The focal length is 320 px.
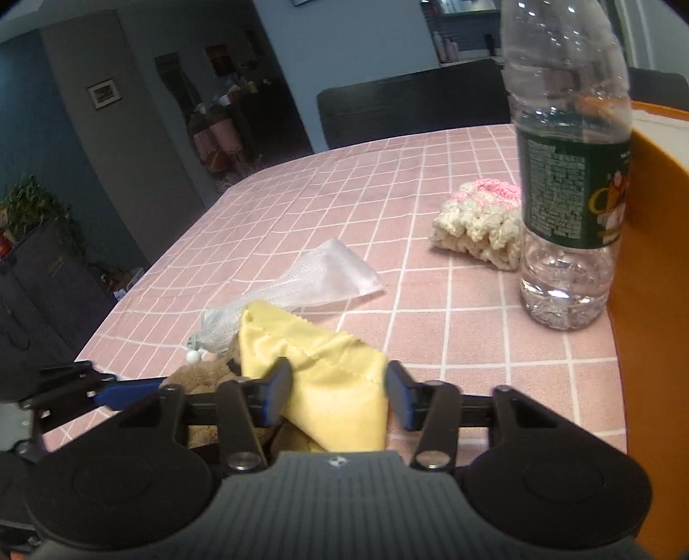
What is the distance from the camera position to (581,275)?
13.5 cm

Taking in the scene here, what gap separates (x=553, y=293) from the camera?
152 mm

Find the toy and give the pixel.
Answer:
(203, 375)

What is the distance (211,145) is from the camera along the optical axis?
2.61m

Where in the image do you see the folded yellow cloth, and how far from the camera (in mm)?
[340, 388], 135 mm

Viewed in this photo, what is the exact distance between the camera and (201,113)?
2.52 m

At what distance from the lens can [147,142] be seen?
6.623 ft

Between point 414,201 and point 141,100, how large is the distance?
2673mm

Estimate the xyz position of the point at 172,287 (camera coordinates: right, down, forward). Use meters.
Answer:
(-0.221, -0.005, 0.387)

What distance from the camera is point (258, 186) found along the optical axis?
0.60 m

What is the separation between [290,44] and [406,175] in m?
1.78

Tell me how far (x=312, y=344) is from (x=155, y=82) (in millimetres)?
2974

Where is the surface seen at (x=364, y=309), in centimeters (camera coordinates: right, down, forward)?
(1.8, 1.4, 23.6)

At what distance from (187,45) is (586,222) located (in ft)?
11.47

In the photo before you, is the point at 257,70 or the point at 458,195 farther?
the point at 257,70

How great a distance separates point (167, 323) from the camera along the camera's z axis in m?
0.32

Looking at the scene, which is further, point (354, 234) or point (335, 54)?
point (335, 54)

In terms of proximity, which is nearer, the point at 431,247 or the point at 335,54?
the point at 431,247

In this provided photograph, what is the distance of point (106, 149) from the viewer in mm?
1681
